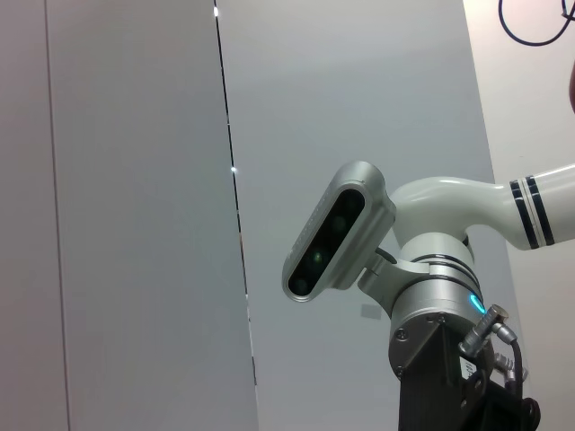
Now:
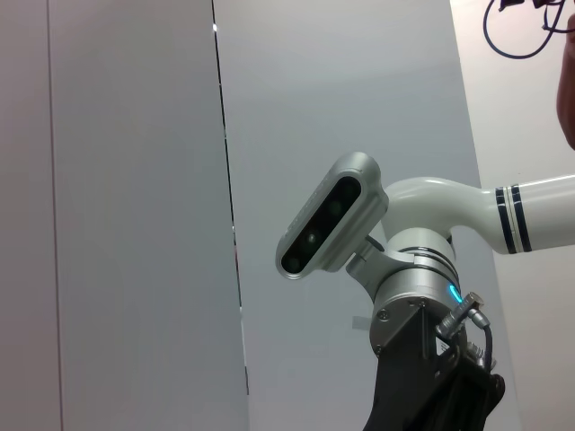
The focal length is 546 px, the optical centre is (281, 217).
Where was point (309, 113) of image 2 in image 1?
[311, 103]
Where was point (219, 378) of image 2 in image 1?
[224, 376]
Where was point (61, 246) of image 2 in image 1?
[57, 248]
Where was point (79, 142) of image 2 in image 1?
[74, 139]
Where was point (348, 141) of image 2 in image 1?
[352, 131]
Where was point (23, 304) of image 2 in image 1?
[19, 311]
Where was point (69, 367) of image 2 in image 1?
[69, 374]
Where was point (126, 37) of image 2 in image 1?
[121, 27]
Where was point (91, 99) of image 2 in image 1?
[85, 93]
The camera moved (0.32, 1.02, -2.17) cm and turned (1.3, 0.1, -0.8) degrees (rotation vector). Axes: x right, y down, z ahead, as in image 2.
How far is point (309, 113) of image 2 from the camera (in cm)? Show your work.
In image 1: (311, 103)
Lens distortion: small
Corrected for the turn = (311, 103) rotated by (-1.3, -0.1, 0.8) degrees = (311, 116)
Parallax in y = 116 - 113 = 3 px, too small to triangulate
Estimated depth ≈ 93.8 cm
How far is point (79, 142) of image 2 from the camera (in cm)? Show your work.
In image 1: (74, 139)
Lens distortion: small
Corrected for the turn = (74, 139) rotated by (-1.3, -0.1, 0.8) degrees = (75, 149)
Parallax in y = 149 - 142 = 7 px, too small to triangulate
Estimated depth ≈ 59.8 cm
